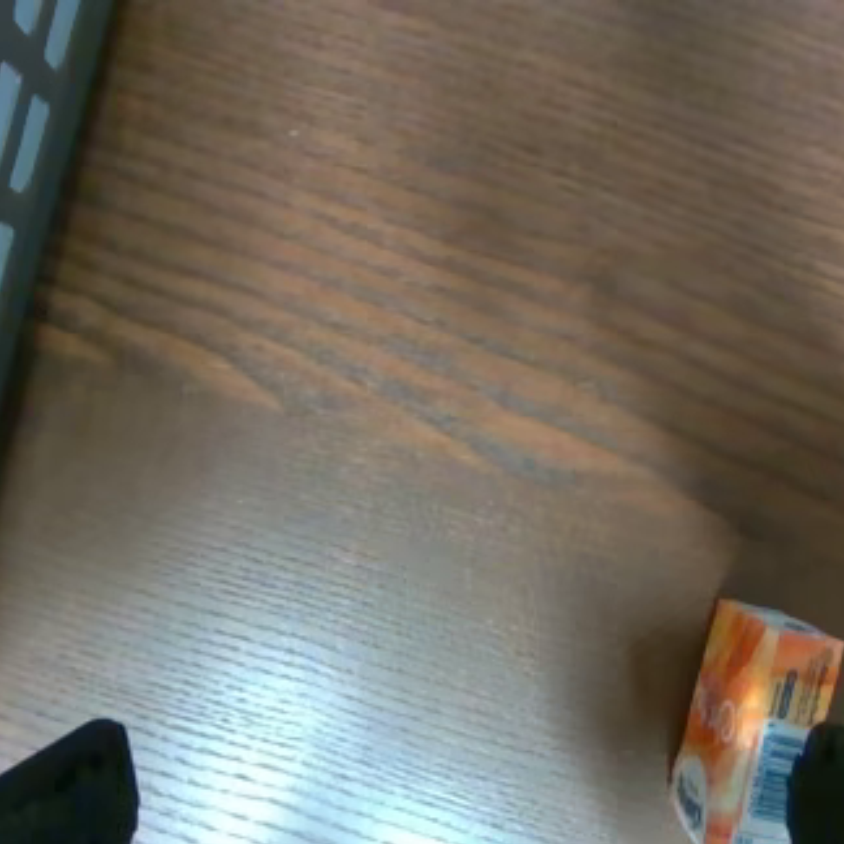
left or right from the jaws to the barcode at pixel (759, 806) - Right.
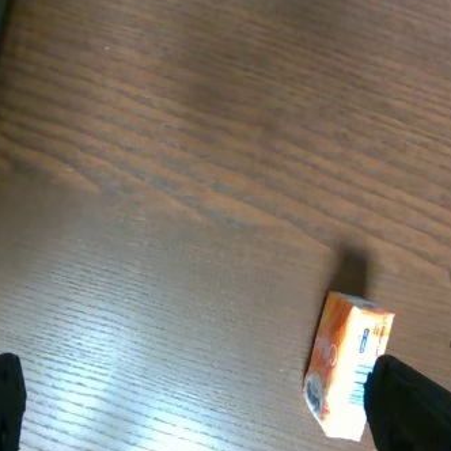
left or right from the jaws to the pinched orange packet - Right.
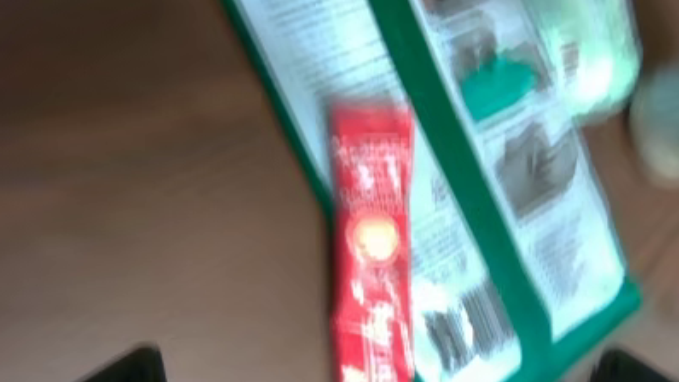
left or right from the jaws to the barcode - Right.
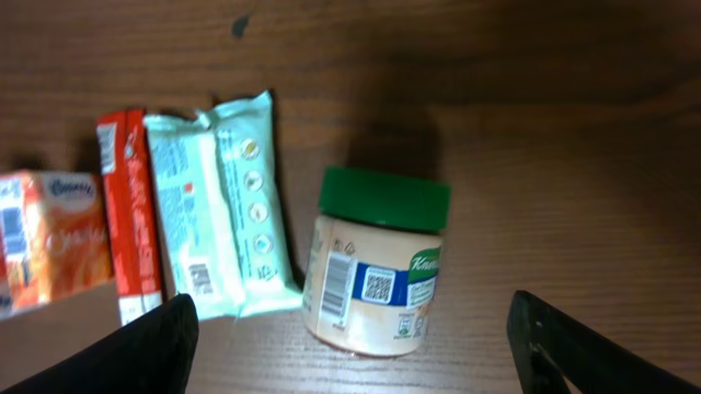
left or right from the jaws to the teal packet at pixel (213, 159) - Left.
